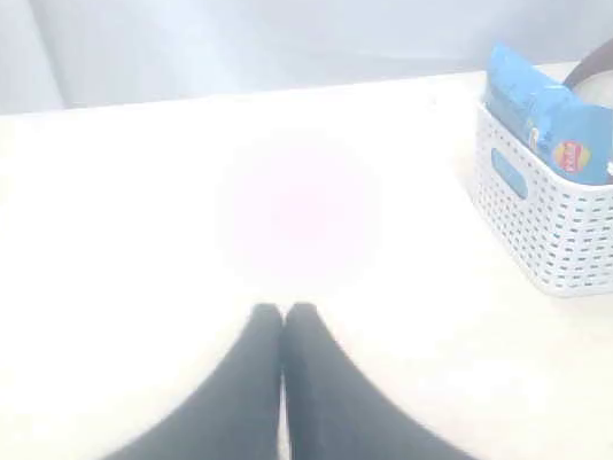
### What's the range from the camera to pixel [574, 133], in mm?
The camera is 316 millimeters from pixel [574, 133].

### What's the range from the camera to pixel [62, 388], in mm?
The camera is 324 millimeters from pixel [62, 388].

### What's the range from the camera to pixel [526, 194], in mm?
The camera is 379 millimeters from pixel [526, 194].

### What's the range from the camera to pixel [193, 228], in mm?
The camera is 442 millimeters from pixel [193, 228].

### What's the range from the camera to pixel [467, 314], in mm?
The camera is 363 millimeters from pixel [467, 314].

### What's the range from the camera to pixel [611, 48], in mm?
The camera is 373 millimeters from pixel [611, 48].

